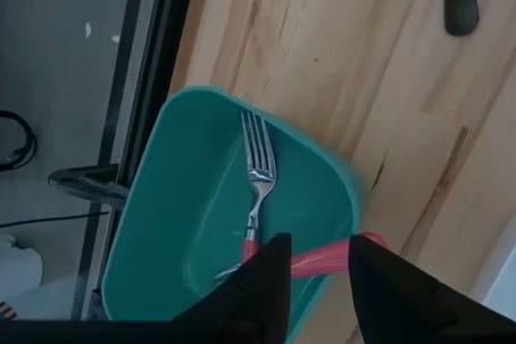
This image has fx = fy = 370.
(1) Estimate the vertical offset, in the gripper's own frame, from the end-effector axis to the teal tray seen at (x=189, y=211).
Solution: down: 6.6 cm
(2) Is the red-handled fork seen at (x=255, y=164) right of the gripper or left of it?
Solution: left
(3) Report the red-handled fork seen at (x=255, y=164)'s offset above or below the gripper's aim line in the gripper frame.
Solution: down: 2.5 cm
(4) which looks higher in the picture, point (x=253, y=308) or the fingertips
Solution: the fingertips
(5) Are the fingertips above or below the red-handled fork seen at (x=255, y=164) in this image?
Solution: below
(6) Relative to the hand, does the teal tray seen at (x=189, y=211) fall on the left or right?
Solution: left
